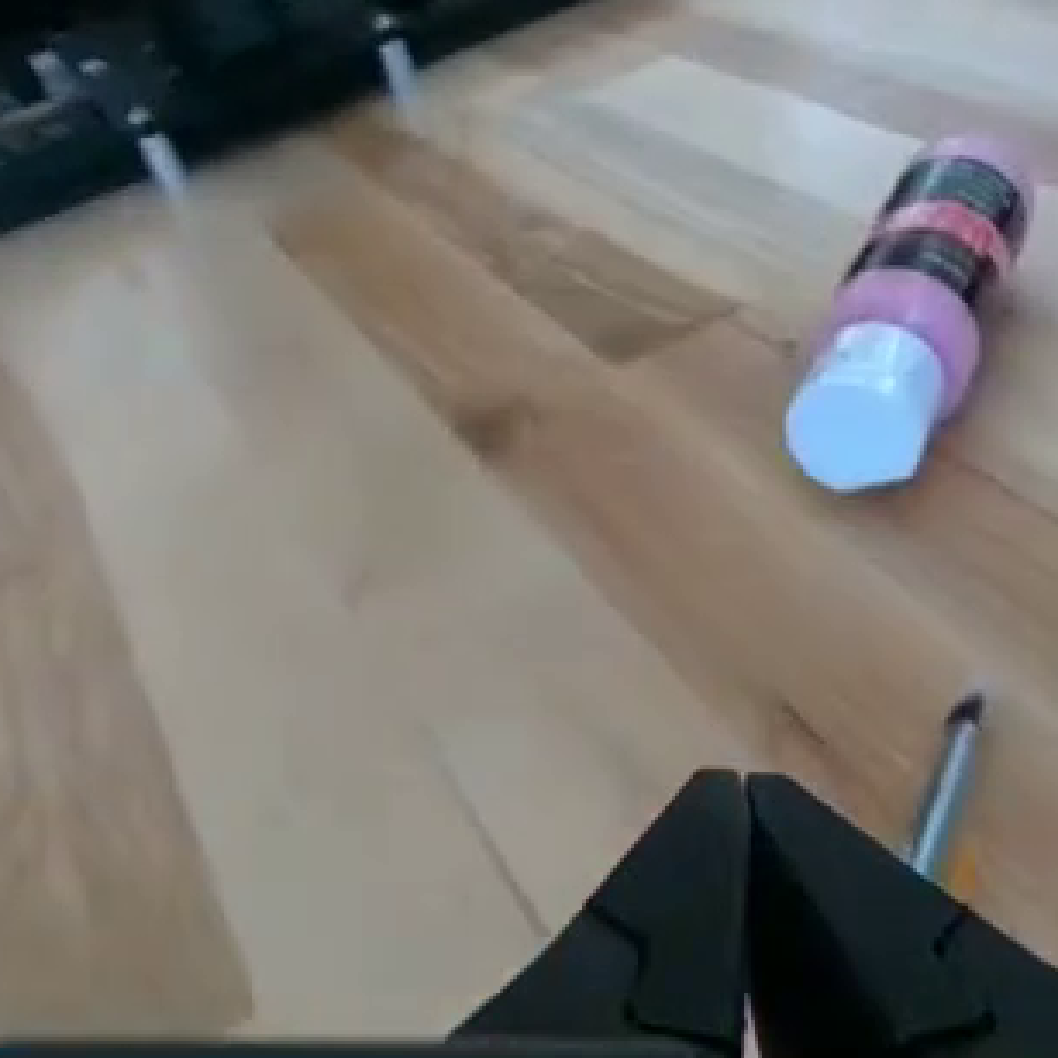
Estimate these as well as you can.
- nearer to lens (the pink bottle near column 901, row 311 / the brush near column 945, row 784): the brush
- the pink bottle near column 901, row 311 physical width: 31 millimetres
